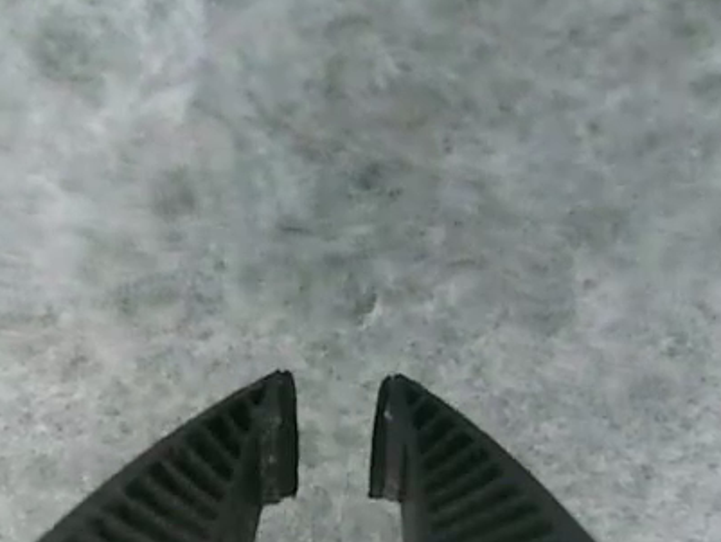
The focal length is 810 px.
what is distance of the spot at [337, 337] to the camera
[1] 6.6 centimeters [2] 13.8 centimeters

[2]

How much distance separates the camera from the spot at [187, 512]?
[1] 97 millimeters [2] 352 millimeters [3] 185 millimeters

[1]

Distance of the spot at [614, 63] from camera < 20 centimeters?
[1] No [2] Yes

[2]

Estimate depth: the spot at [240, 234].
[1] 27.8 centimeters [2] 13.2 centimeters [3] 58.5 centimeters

[2]

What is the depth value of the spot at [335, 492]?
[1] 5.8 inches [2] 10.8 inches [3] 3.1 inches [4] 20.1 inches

[1]

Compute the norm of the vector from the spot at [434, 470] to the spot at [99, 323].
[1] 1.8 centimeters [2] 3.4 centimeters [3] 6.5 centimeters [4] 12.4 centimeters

[3]

